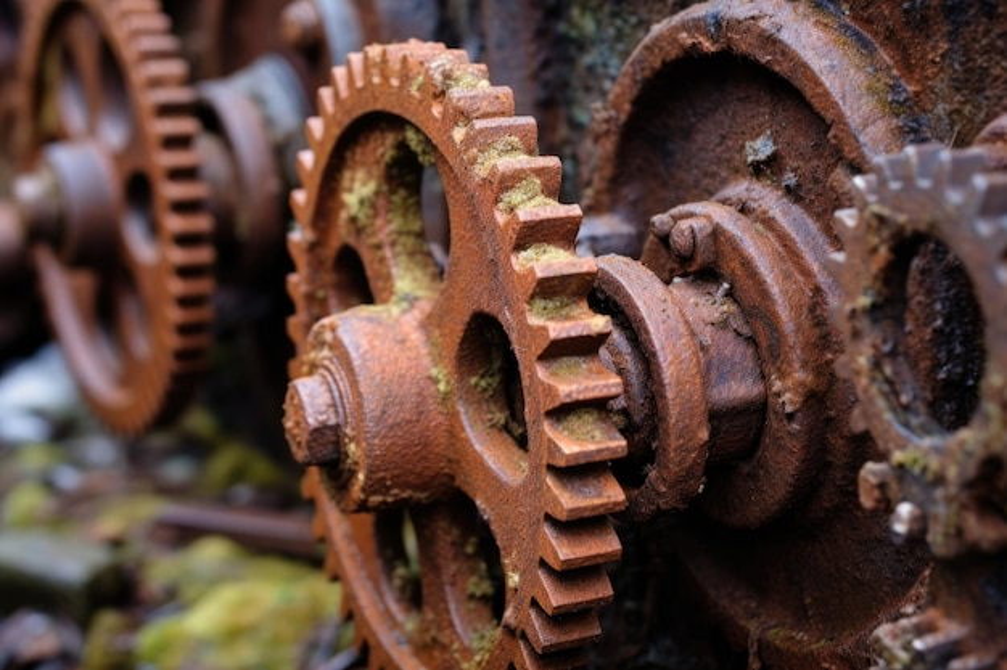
Is the camera closer to the gear tooth near x=576, y=381 than to the spot at x=793, y=572?
A. Yes
B. No
A.
From where this photo was taken, how far away is the nut on shaft near x=312, y=421?
A. 42.0 centimetres
B. 90.0 centimetres
C. 61.4 centimetres
D. 131.7 centimetres
B.
The gear center hole near x=930, y=336 is how far from the camera?
A. 168.4 centimetres
B. 351.6 centimetres
C. 38.6 centimetres
D. 80.6 centimetres
D.
Is the separation between the spot at x=974, y=97 and the camera under 200 centimetres?
A. No
B. Yes
B.
